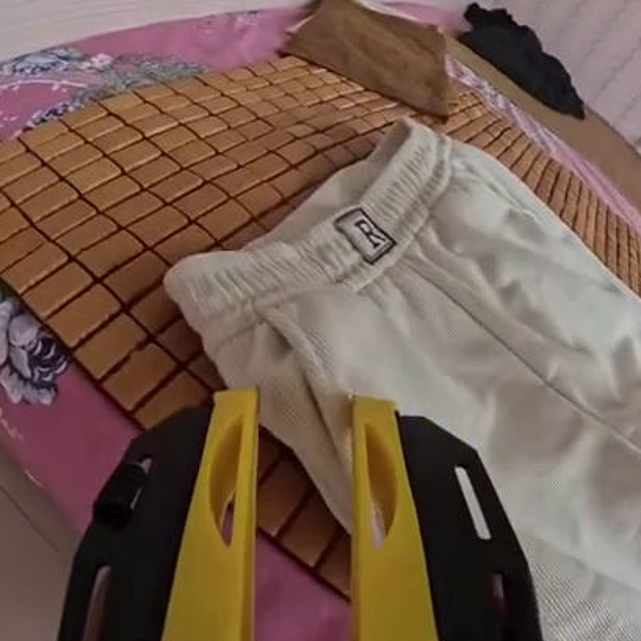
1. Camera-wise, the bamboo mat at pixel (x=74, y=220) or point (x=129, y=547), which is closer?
point (x=129, y=547)
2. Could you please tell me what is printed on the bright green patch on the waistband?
The patch is light-coloured, not bright green.
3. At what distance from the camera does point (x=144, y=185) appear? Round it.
around 32 cm
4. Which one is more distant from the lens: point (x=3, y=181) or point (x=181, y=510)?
point (x=3, y=181)
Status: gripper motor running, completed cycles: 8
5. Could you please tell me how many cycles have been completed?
The gripper motor has completed 8 cycles.
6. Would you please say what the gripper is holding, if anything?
Nothing; its jaws look open and empty.
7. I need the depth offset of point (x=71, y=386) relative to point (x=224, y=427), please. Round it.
around 12 cm
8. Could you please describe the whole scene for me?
A pale garment with an elastic waistband lies on a brown mat made of small rectangular tiles, over pink floral fabric. A brown item and a dark piece of fabric are near the far edge. Two yellow and black gripper jaws reach in from the bottom.
